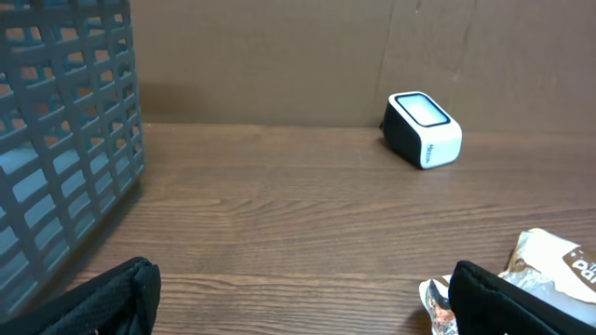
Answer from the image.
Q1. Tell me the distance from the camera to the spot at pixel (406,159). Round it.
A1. 51 cm

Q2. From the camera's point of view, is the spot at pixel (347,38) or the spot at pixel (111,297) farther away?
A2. the spot at pixel (347,38)

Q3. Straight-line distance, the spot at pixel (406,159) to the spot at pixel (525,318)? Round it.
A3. 46 cm

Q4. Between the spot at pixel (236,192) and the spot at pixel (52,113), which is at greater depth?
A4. the spot at pixel (236,192)

